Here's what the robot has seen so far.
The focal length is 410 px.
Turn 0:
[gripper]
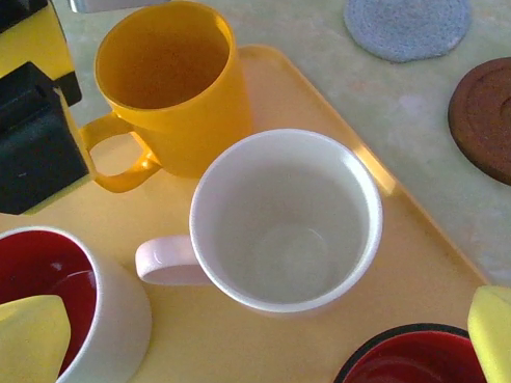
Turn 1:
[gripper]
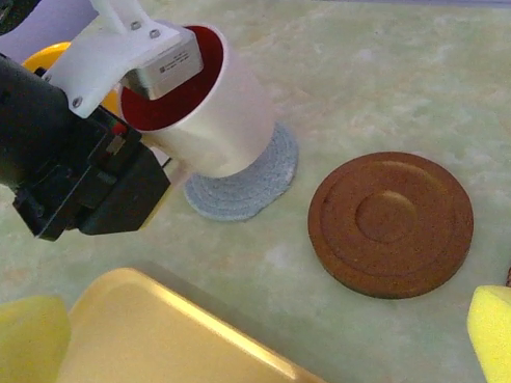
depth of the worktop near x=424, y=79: 35.7 cm
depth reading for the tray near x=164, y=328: 28.4 cm
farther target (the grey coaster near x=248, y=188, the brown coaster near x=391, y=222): The grey coaster
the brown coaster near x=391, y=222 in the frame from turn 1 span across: 10.8 cm
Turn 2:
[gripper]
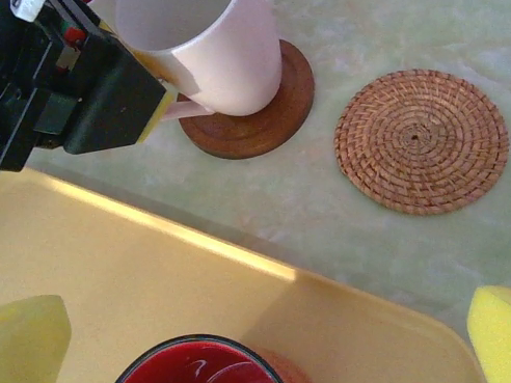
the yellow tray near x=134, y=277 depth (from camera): 27.5 cm
